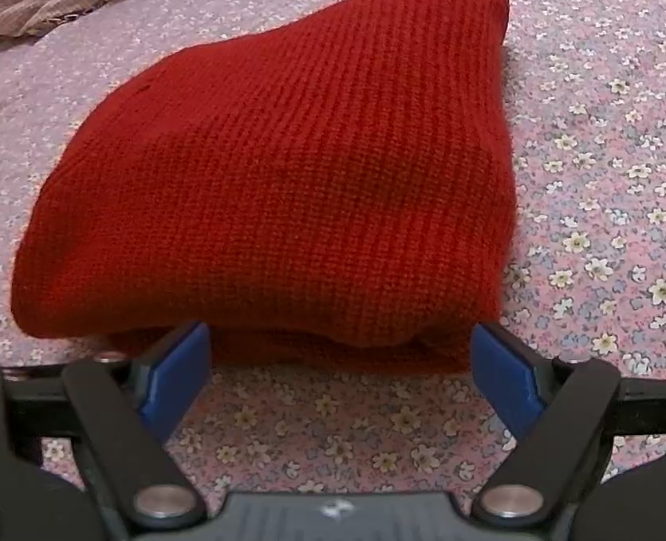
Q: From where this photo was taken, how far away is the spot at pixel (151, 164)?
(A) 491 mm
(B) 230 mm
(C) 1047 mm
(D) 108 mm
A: (B) 230 mm
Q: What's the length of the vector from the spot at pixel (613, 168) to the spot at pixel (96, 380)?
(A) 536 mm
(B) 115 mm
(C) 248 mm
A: (C) 248 mm
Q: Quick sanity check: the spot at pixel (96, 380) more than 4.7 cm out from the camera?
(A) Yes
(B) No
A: (A) Yes
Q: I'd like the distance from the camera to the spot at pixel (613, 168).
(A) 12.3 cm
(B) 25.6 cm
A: (B) 25.6 cm
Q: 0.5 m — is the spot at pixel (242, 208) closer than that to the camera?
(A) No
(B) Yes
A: (B) Yes
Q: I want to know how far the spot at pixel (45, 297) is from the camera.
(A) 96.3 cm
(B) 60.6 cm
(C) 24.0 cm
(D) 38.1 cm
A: (C) 24.0 cm
